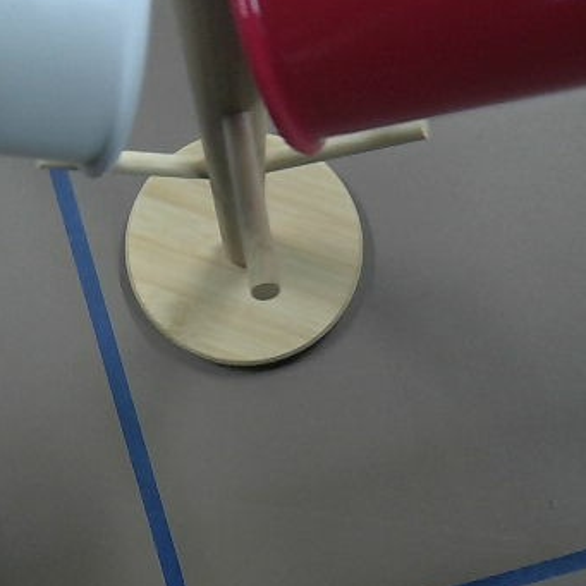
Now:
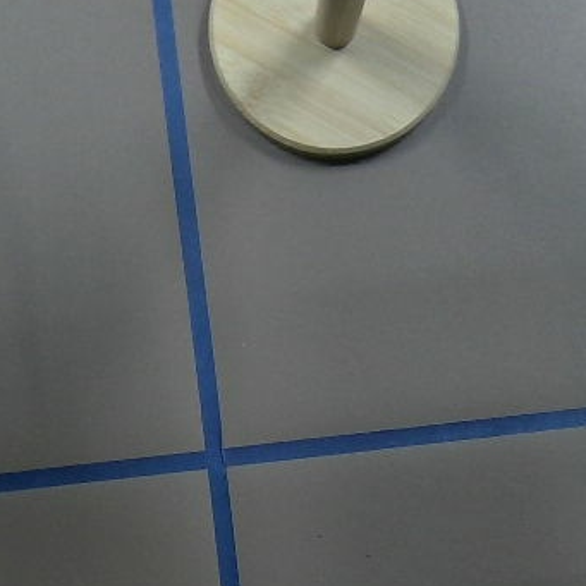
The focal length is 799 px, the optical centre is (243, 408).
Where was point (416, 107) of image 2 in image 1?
[333, 307]
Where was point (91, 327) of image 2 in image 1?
[60, 560]
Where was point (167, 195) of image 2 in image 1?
[113, 424]
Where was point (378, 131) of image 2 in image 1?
[301, 336]
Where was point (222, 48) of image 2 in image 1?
[142, 285]
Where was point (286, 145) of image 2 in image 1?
[216, 362]
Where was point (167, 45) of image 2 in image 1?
[91, 285]
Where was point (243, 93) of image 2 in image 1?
[168, 322]
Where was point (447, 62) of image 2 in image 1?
[355, 262]
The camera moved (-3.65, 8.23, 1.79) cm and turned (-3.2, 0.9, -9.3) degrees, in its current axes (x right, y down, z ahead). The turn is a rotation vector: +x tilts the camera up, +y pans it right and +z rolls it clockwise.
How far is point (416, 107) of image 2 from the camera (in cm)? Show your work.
Match in image 1: (333, 307)
Lens distortion: small
Corrected for the turn = (333, 307) rotated by (3.2, -0.9, 9.3) degrees = (340, 277)
Disparity in y = 277 − 107 = 170 px
Pixels from centre = 277 − 408 = -131 px
Depth = (focal length × move down − pixels from centre × move ahead) ÷ disparity = (799 × 8.23 − (-131) × 1.79) ÷ 170 = (6575.77 − (-234.49)) ÷ 170 = 6810.26 ÷ 170 = 40.1 cm
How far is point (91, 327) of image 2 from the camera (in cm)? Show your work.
Match in image 1: (60, 560)
Lens distortion: small
Corrected for the turn = (60, 560) rotated by (3.2, -0.9, 9.3) degrees = (30, 483)
Disparity in y = 483 − 327 = 156 px
Pixels from centre = 483 − 408 = 75 px
Depth = (focal length × move down − pixels from centre × move ahead) ÷ disparity = (799 × 8.23 − 75 × 1.79) ÷ 156 = (6575.77 − 134.25) ÷ 156 = 6441.52 ÷ 156 = 41.3 cm
